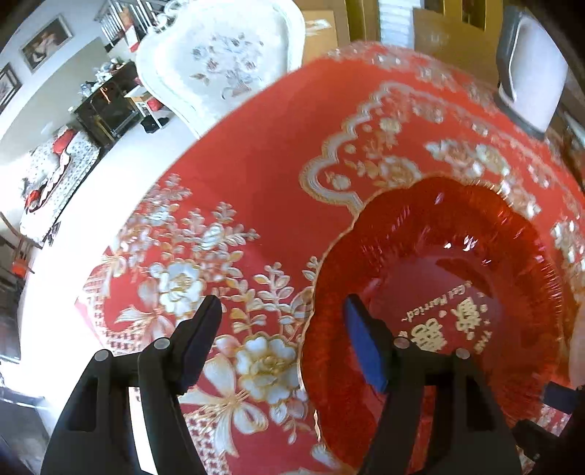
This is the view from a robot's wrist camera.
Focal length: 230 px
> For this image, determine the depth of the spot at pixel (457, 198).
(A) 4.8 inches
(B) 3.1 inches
A
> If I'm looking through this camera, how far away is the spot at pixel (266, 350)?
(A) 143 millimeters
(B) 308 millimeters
A
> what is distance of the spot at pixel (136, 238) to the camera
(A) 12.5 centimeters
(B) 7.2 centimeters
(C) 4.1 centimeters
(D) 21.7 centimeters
D
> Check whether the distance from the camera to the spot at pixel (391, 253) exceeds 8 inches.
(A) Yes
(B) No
B
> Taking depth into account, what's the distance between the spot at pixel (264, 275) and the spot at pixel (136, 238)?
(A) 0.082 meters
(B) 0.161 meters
B
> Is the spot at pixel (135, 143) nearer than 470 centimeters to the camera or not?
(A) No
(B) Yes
B
